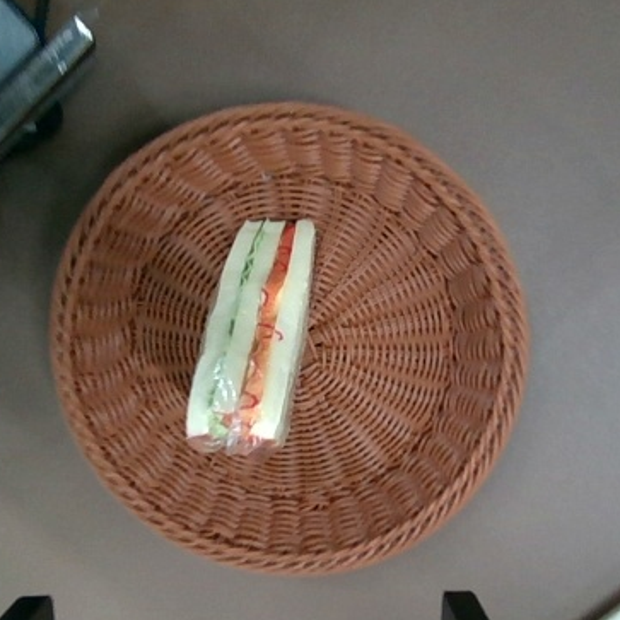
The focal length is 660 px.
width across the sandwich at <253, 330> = 0.055 m
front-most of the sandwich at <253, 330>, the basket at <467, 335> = the sandwich
